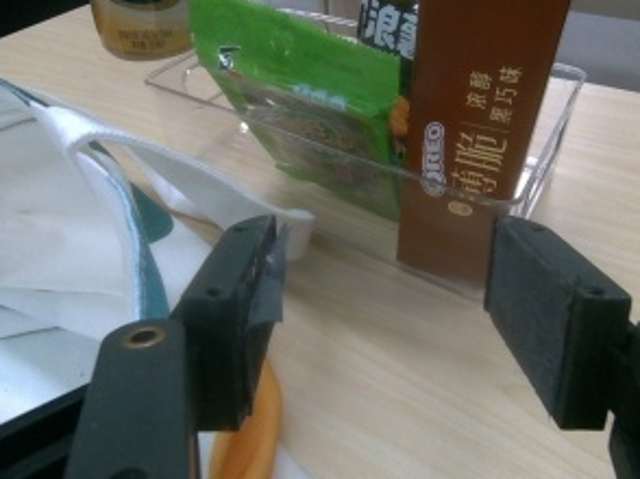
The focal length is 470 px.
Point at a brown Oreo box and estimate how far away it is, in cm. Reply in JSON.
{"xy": [493, 1], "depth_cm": 16.7}
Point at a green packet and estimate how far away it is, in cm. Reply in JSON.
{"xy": [308, 83], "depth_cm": 21.0}
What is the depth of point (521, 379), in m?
0.24
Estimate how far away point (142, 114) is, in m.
0.44
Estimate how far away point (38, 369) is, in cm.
24.5
